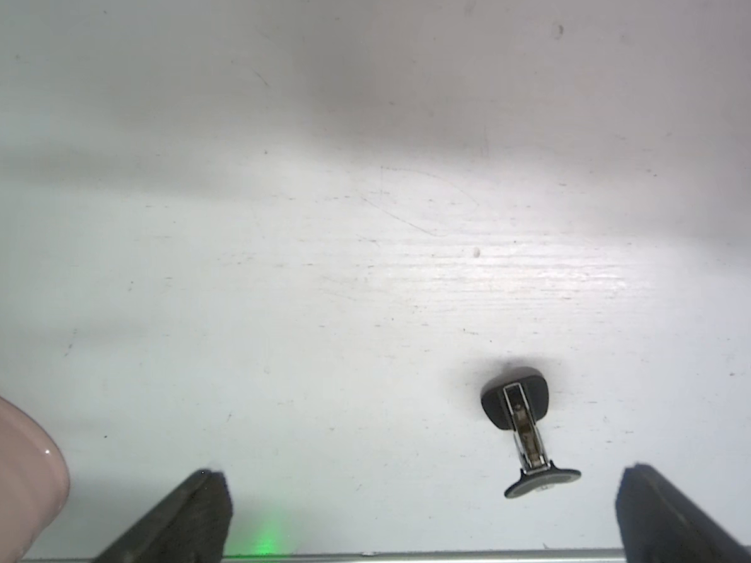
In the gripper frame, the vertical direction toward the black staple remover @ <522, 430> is down.
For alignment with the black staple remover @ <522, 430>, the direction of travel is right.
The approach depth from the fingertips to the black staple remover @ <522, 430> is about 72 millimetres.
